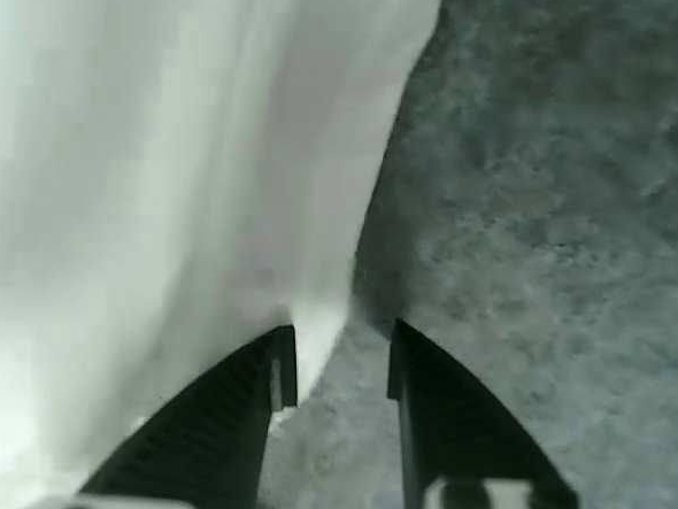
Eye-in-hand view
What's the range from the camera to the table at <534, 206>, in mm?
123 mm
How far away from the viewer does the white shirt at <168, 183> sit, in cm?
14.1 cm
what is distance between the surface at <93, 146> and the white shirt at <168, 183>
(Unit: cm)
2.1 cm
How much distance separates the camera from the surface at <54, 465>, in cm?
17.2 cm
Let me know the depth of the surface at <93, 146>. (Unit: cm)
13.7 cm
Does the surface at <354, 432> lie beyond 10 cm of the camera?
yes
